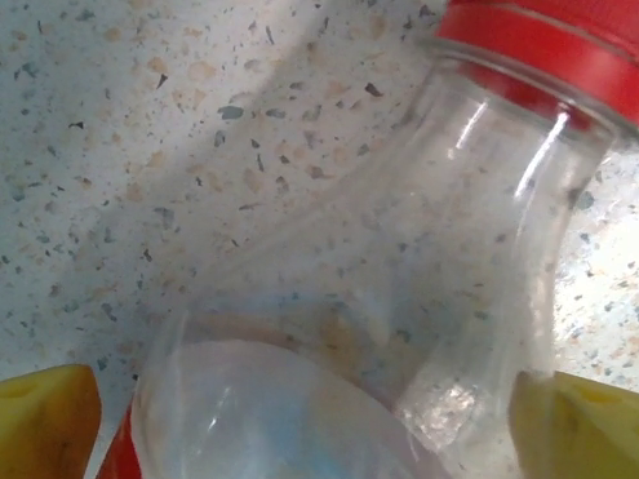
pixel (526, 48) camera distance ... 7 cm
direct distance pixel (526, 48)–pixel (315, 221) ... 5 cm
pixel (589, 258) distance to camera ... 11 cm
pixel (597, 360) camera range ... 11 cm
